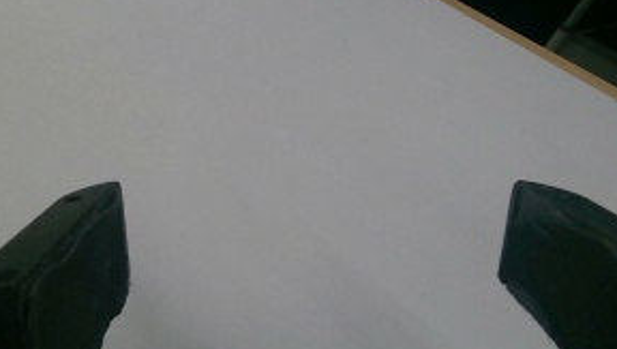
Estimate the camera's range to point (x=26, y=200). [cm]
Approximately 15.3cm.
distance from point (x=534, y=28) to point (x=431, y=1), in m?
I get 1.577m.
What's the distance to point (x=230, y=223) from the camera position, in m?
Estimated at 0.175m.
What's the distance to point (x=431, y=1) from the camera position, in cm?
About 43.5cm.
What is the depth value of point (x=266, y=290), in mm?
160mm, roughly.
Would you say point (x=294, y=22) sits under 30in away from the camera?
Yep.
